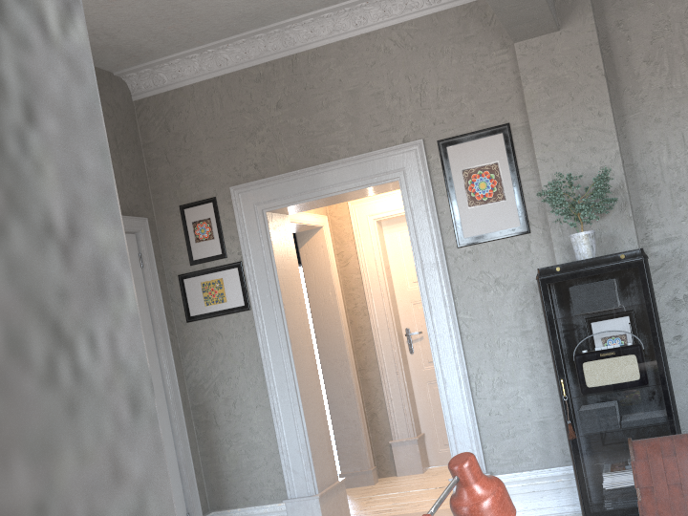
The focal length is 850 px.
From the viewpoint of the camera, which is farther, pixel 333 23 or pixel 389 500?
pixel 389 500

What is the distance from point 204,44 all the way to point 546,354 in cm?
293

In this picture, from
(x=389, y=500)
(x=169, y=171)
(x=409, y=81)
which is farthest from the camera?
(x=389, y=500)

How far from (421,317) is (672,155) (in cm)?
303

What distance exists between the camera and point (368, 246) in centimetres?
729

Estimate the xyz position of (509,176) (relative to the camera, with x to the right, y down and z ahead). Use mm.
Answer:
(999, -493, 5067)

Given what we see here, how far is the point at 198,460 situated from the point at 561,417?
2.47m

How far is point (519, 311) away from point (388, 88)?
1613 mm

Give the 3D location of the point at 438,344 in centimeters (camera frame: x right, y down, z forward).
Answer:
(58, 54, 520)

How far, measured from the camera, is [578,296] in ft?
14.2

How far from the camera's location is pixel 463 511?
4.20ft

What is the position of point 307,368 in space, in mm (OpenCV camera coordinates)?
(-248, 748, 5743)

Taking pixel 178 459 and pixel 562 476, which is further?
pixel 178 459

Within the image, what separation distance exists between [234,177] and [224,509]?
7.33 feet

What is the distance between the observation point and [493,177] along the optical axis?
5100 millimetres

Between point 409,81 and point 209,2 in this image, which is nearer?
point 209,2

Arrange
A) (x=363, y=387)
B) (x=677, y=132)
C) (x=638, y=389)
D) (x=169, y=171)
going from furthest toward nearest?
(x=363, y=387), (x=169, y=171), (x=677, y=132), (x=638, y=389)

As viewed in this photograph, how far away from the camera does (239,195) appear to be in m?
5.69

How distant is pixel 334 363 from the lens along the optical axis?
23.4 feet

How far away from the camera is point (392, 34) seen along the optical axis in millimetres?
5345

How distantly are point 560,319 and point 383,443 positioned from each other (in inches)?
128

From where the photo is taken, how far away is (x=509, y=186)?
506cm

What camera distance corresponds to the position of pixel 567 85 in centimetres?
476
